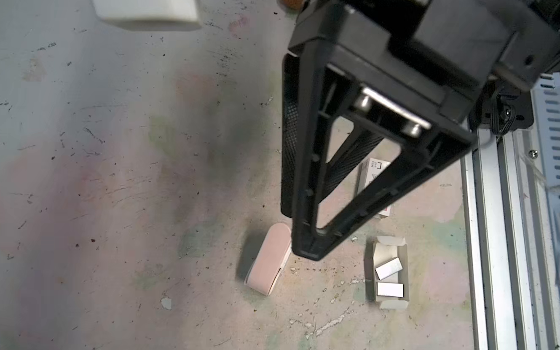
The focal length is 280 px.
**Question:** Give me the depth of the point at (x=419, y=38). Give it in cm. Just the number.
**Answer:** 8.4

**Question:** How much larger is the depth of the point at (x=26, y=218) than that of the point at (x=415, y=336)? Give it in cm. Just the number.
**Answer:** 4.9

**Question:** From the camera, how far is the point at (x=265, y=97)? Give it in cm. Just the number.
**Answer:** 33.7

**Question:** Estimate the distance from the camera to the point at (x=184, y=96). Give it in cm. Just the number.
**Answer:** 34.0

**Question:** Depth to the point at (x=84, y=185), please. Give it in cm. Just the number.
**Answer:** 31.0

